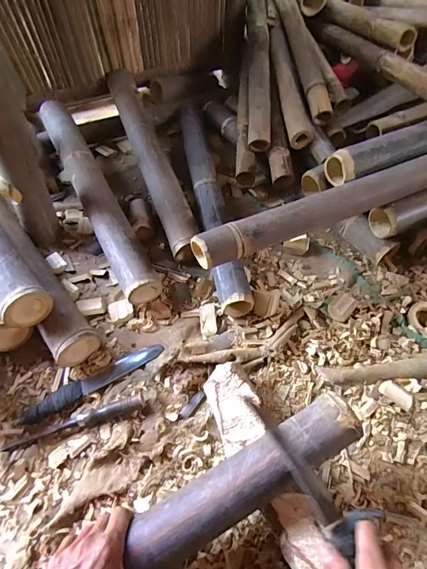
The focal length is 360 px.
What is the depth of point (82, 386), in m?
0.634
